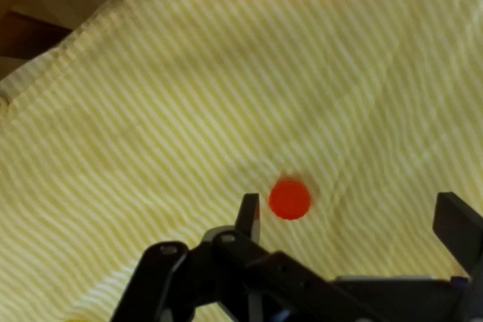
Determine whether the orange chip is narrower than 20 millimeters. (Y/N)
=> N
